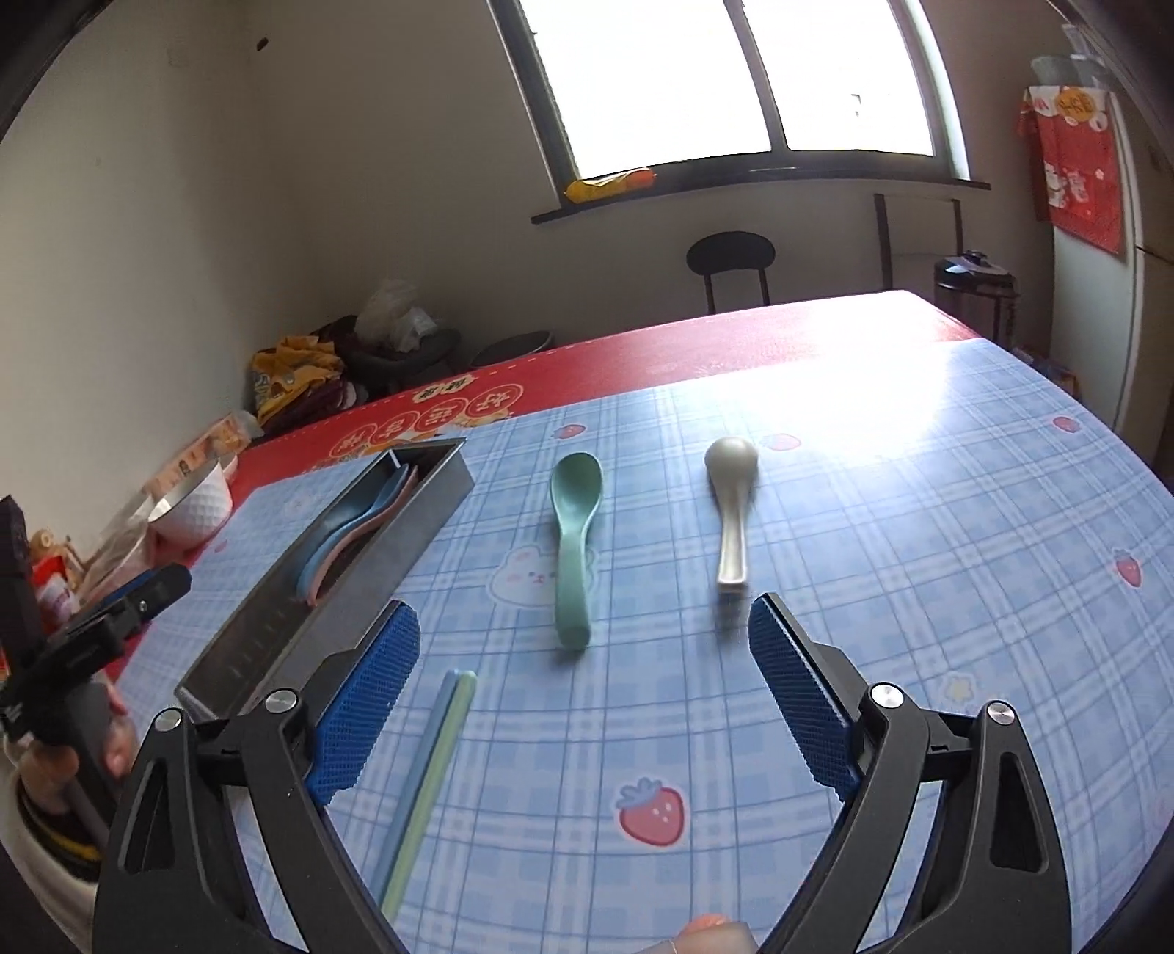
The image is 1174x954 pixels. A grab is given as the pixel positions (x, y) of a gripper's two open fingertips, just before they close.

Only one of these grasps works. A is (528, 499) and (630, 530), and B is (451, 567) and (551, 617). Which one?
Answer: A

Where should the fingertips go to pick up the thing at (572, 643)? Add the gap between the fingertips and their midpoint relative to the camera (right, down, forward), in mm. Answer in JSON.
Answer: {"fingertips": [[547, 549], [614, 536]], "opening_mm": 41, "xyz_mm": [1, 32, 267]}

